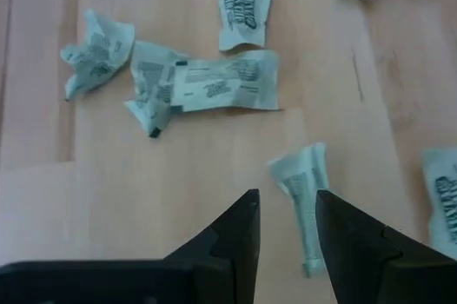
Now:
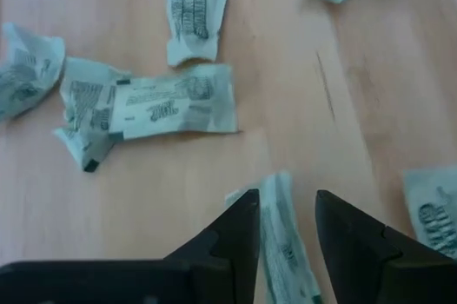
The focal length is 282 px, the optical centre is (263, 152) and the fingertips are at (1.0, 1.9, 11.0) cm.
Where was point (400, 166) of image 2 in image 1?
[420, 143]
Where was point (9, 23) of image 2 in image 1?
[90, 10]
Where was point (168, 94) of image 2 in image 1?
[220, 75]
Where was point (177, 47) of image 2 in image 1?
[230, 34]
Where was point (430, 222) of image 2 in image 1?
[444, 192]
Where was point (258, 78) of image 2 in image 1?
[298, 64]
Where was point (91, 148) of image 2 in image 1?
[156, 118]
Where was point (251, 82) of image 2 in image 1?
[292, 67]
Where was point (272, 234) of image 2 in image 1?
[308, 196]
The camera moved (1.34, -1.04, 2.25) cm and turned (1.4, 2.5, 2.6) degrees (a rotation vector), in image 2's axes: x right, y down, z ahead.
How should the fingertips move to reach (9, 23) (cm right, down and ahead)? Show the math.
In image 1: (90, 10)
Lens distortion: small
With the camera's turn undone = (90, 10) rotated by (-1.4, -2.5, -2.6) degrees = (68, 23)
Parallax in x = 68 − 9 = 59 px
Pixels from centre = 68 − 263 = -195 px
Depth = (focal length × move right − pixels from centre × move ahead) ÷ parallax = (282 × 1.34 − (-195) × 2.25) ÷ 59 = (377.88 − (-438.75)) ÷ 59 = 816.63 ÷ 59 = 13.8 cm
Right of the camera = (x − centre x) × depth ÷ focal length = (9 − 263) × 13.8 ÷ 282 = -12.4 cm
Down from the camera = (y − centre y) × depth ÷ focal length = (23 − 152) × 13.8 ÷ 282 = -6.3 cm
From the fingertips = (right, down, depth) − fingertips = (-12.4, -6.3, 13.8) − (1.0, 1.9, 11.0) = (-13.4, -8.2, 2.8) cm
Would closing now pinch that exact spot? no
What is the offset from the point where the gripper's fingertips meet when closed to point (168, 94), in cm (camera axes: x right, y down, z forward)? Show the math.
In image 1: (220, 75)
Lens distortion: small
With the camera's turn undone = (220, 75) rotated by (-1.4, -2.5, -2.6) degrees = (204, 84)
Parallax in x = 204 − 168 = 36 px
Pixels from centre = 204 − 263 = -59 px
Depth = (focal length × move right − pixels from centre × move ahead) ÷ parallax = (282 × 1.34 − (-59) × 2.25) ÷ 36 = (377.88 − (-132.75)) ÷ 36 = 510.63 ÷ 36 = 14.2 cm
Right of the camera = (x − centre x) × depth ÷ focal length = (168 − 263) × 14.2 ÷ 282 = -4.8 cm
Down from the camera = (y − centre y) × depth ÷ focal length = (94 − 152) × 14.2 ÷ 282 = -2.9 cm
From the fingertips = (right, down, depth) − fingertips = (-4.8, -2.9, 14.2) − (1.0, 1.9, 11.0) = (-5.8, -4.8, 3.2) cm
Would closing now pinch that exact spot? no
